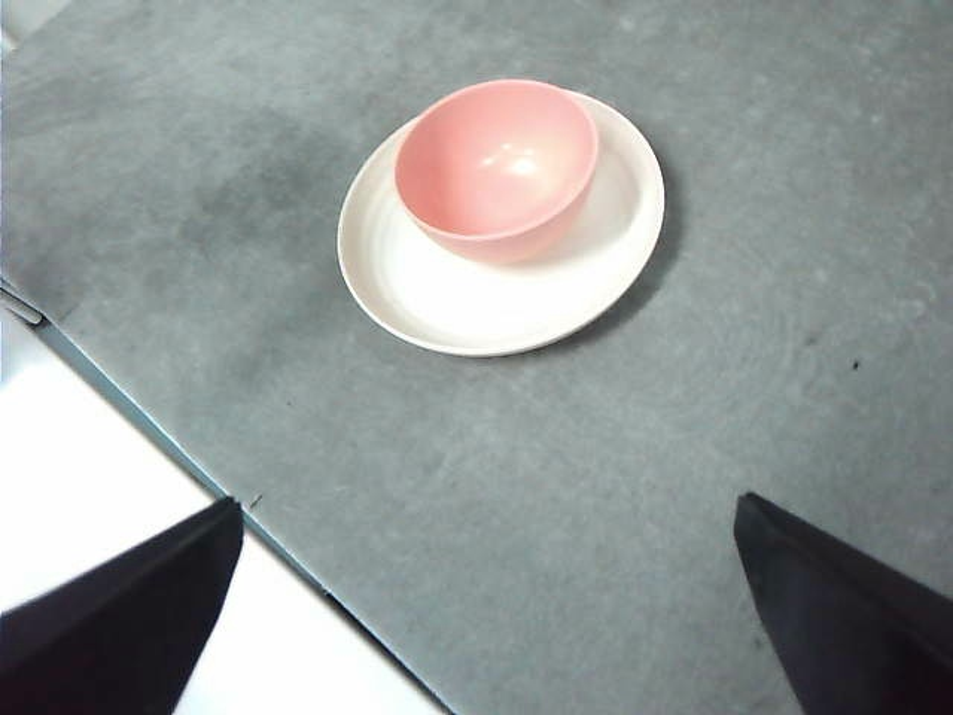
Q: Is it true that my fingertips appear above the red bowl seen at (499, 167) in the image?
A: No.
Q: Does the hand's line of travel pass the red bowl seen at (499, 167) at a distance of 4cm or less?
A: Yes
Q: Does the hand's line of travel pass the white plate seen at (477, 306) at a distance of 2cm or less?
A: No
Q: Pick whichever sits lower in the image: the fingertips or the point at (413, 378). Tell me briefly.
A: In the image, the fingertips appear lower than the point at (413, 378).
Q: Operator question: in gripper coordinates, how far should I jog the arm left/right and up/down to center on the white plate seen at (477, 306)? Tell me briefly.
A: Shift 0.7cm to the left and 4.6cm down.
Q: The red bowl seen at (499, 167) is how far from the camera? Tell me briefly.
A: Its depth is about 43.6cm.
